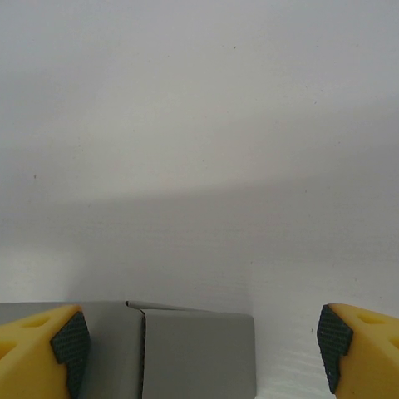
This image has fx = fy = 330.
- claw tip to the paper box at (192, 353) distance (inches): 1
